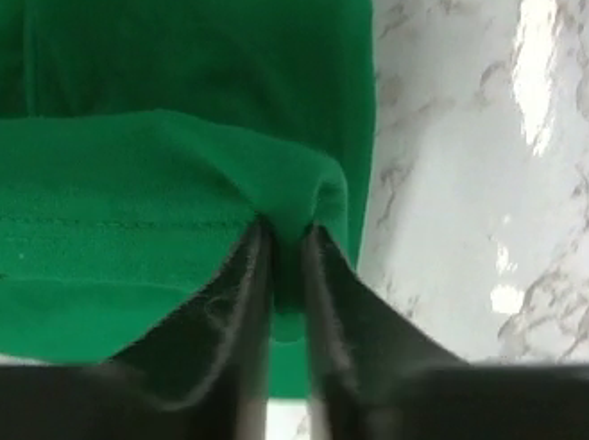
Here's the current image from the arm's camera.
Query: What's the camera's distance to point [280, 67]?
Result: 0.209 meters
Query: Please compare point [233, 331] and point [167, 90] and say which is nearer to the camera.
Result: point [233, 331]
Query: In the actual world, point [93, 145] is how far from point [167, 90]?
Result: 0.067 meters
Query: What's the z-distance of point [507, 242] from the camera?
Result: 0.242 meters
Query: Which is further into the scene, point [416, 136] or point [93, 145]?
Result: point [416, 136]
